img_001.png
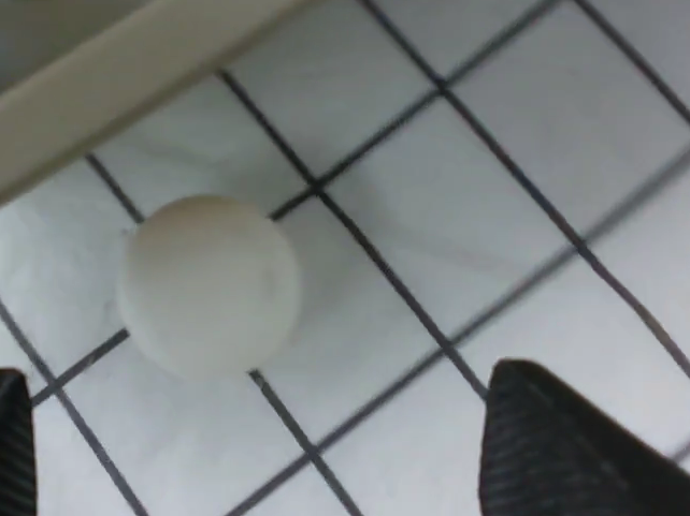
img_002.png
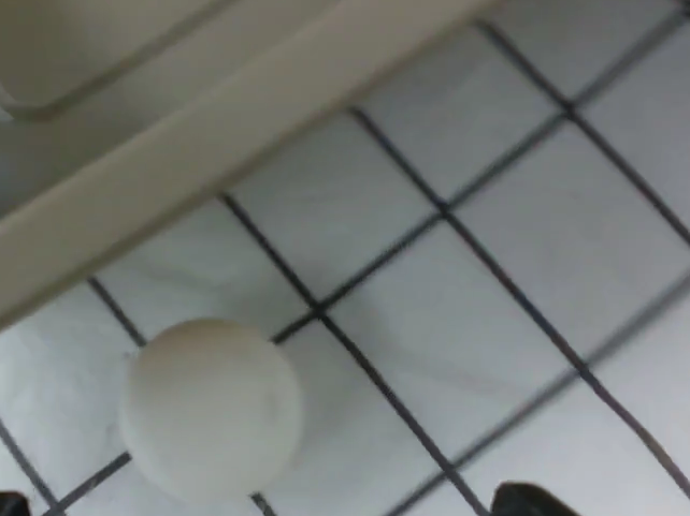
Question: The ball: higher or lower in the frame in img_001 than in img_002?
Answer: higher

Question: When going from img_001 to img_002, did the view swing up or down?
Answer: up

